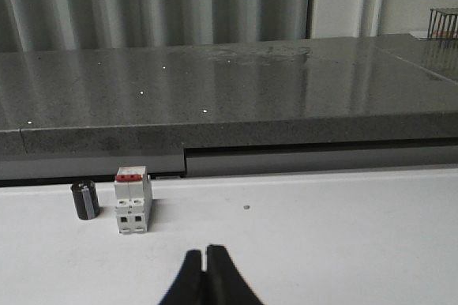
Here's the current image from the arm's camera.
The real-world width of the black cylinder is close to 28 millimeters.
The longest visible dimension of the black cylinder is 50 millimeters.
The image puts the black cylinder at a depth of 495 millimeters.
